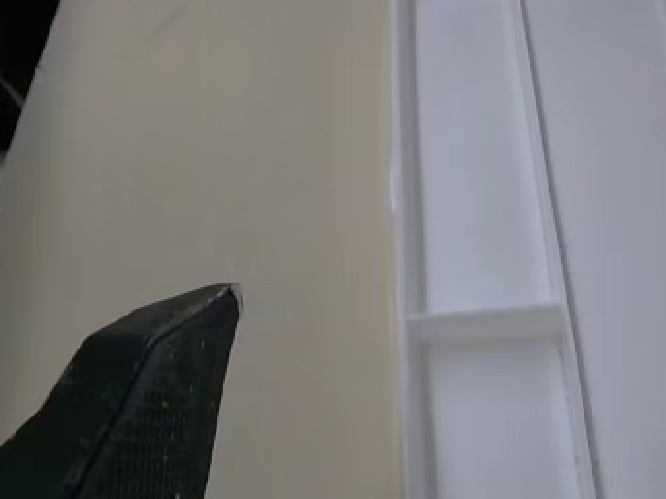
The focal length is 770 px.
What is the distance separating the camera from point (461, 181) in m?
0.236

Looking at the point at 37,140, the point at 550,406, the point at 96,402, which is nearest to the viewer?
the point at 96,402

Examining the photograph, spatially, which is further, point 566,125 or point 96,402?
point 566,125

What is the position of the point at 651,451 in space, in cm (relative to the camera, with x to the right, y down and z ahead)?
(8.1, 5.2, 18.8)

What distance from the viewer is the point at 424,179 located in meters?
0.239

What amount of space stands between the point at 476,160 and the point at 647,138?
0.054 meters

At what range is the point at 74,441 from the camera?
67 mm

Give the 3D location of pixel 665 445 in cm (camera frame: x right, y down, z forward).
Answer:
(8.4, 5.0, 18.7)

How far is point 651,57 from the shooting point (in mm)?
243

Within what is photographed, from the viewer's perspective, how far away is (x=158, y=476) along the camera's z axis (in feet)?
0.251

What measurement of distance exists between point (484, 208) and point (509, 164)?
0.71 inches

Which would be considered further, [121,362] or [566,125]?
[566,125]

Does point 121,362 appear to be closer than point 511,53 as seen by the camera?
Yes

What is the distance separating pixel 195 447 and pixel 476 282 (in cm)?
14.5

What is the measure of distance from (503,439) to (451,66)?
12.8cm

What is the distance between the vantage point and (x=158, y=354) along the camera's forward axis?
0.078 metres

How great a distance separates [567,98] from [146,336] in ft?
0.651

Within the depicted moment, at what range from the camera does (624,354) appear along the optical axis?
0.200 meters

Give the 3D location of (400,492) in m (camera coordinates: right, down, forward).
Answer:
(0.018, 0.062, 0.196)

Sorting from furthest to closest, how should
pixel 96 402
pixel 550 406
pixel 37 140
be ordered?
pixel 37 140 > pixel 550 406 > pixel 96 402

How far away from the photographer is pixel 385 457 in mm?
201

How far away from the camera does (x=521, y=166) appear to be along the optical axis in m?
0.235

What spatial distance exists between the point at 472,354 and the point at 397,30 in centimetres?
12.0
